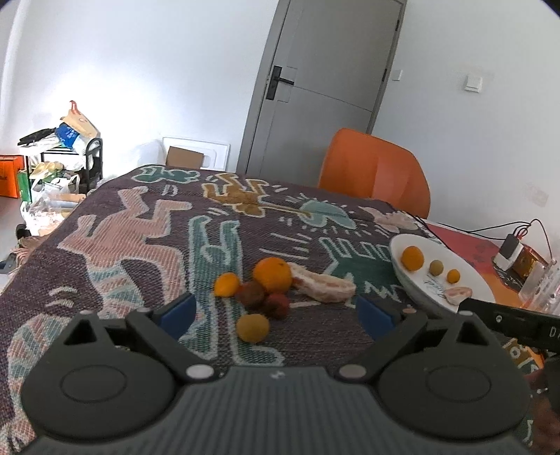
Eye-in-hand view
Query: A lid slides in horizontally and hides the small orange fruit seen at (226, 284) only after hiding the pomelo segment. From which side of the image does it enter: right or left?
Options: left | right
Result: right
Query: Suppose the rack seen at (60, 165) moved straight down the image without any sideways drift. Would it end up in the left half of the frame?
Options: no | yes
Result: yes
Query: If we keep only the pixel columns to the right of the small orange fruit seen at (226, 284)'s center, is the pomelo segment's center kept?
Options: yes | no
Result: yes
Query: If the robot shifts sideways to the camera's right, does it go away from or toward the rack seen at (60, 165)?
Options: away from | toward
Result: away from
